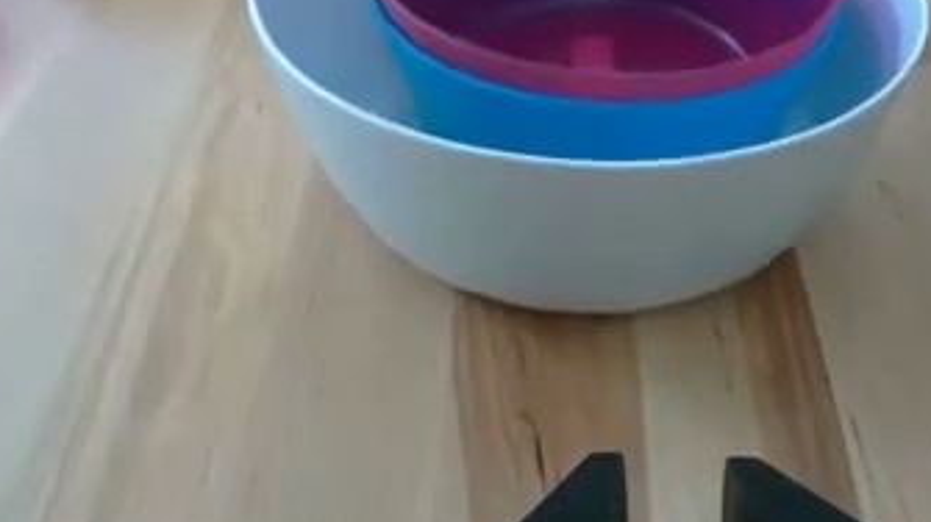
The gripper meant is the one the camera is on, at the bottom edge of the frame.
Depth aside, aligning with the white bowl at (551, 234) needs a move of 20 mm left and 16 mm up.
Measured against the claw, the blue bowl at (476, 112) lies left.
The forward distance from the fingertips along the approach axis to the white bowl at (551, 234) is 83 mm.
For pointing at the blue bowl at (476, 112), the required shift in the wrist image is up.
